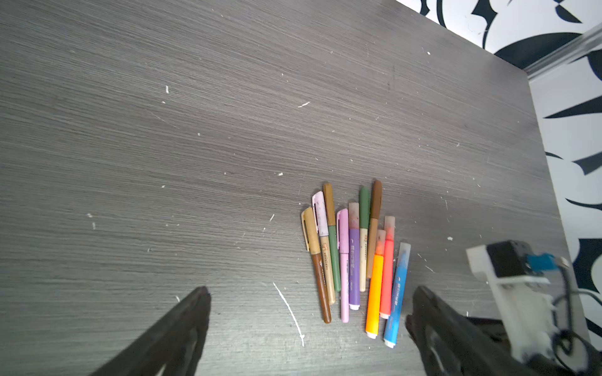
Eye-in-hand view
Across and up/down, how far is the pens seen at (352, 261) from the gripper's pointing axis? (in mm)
64 mm right / 137 mm down
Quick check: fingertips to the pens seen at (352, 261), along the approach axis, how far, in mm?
151 mm
